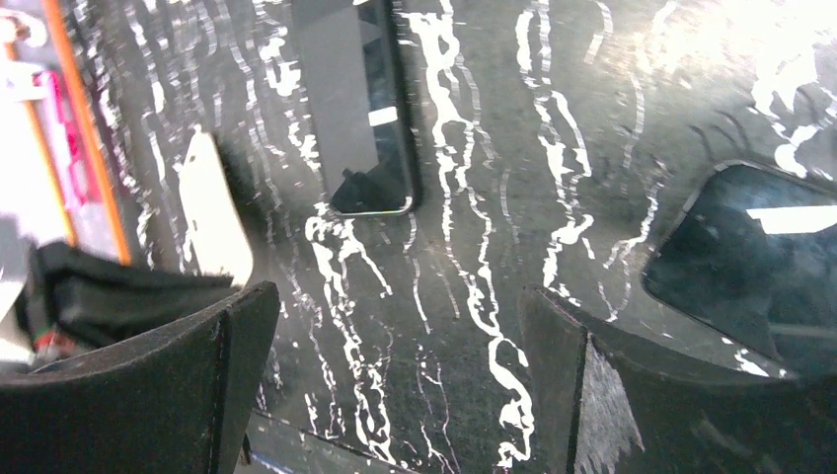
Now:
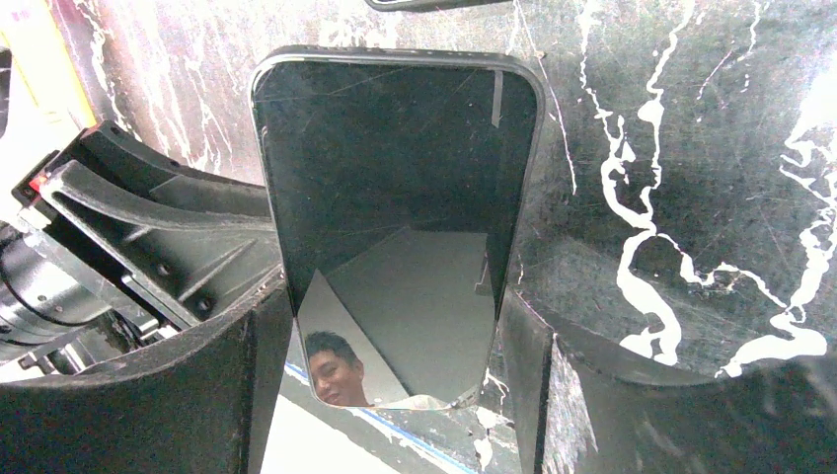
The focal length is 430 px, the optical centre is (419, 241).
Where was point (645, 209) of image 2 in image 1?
[493, 325]
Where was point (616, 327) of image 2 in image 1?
[497, 400]
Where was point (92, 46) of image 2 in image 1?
[139, 218]
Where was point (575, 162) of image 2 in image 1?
[455, 299]
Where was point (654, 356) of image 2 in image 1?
[522, 417]
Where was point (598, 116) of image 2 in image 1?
[461, 274]
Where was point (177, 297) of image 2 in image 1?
hidden
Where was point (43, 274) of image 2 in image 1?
hidden
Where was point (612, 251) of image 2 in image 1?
[484, 350]
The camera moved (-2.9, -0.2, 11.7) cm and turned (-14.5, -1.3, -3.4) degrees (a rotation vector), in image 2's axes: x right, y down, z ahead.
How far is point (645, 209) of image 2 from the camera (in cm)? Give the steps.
Same point in image 1: (493, 325)
Lens distortion: small
Without the rotation = (493, 325) rotated by (14.5, 1.3, 3.4) degrees = (500, 220)
Parallax in x = 500 − 645 = -145 px
Pixels from centre = 500 − 419 = 81 px
Depth = (focal length × move right − pixels from centre × move ahead) / parallax = (430 × (-2.9) − 81 × 11.7) / (-145) = (-1247 − 947.7) / (-145) = -2194.7 / (-145) = 15.1 cm
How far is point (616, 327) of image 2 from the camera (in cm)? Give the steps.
Same point in image 1: (497, 400)
Lens distortion: small
Without the rotation = (497, 400) rotated by (14.5, 1.3, 3.4) degrees = (496, 289)
Parallax in x = 496 − 616 = -120 px
Pixels from centre = 496 − 419 = 77 px
Depth = (focal length × move right − pixels from centre × move ahead) / parallax = (430 × (-2.9) − 77 × 11.7) / (-120) = (-1247 − 900.9) / (-120) = -2147.9 / (-120) = 17.9 cm
